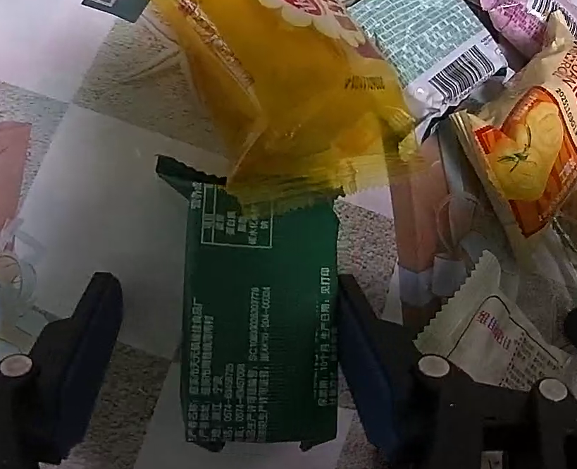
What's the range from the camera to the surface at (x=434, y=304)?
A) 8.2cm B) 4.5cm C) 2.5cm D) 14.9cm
D)
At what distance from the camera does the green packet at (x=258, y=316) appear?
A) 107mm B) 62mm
A)
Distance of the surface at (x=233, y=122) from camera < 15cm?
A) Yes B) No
A)
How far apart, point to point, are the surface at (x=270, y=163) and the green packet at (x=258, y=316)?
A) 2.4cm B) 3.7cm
B)
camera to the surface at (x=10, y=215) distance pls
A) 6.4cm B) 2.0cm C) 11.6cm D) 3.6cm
C)
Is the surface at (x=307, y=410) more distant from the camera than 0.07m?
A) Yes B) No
A)
